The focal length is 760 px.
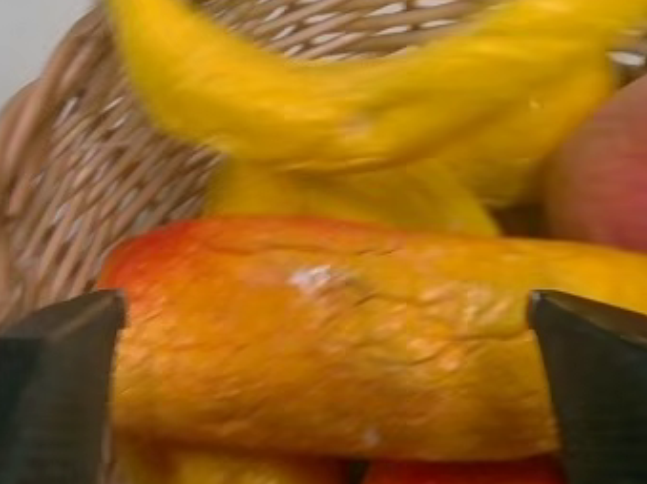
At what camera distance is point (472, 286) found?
0.13m

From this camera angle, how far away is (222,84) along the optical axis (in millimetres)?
156

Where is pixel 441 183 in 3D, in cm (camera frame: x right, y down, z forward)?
(2.8, -1.4, 18.1)

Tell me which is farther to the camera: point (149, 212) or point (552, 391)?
point (149, 212)

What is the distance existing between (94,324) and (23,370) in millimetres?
17

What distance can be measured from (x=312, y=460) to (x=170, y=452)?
27mm

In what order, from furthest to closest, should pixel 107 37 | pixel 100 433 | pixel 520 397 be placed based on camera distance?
1. pixel 107 37
2. pixel 520 397
3. pixel 100 433

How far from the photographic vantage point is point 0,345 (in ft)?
0.25

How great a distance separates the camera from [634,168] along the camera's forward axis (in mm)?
171

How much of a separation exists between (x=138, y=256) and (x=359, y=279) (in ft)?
0.15

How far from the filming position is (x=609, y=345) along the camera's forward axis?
81 mm

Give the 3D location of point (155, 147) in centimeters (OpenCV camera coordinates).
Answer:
(-4.9, -2.7, 21.5)

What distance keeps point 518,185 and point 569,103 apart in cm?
2.4

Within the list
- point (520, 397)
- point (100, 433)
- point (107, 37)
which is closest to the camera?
point (100, 433)

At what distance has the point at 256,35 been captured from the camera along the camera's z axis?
0.22 meters

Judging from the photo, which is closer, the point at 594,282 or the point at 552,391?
the point at 552,391

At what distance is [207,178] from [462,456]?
129 mm

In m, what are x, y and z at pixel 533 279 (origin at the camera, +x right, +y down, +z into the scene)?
(0.037, 0.007, 0.136)

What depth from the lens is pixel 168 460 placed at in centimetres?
14.2

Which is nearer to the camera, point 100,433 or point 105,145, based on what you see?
point 100,433

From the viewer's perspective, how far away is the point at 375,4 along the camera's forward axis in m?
0.23

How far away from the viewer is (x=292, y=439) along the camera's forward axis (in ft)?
0.44
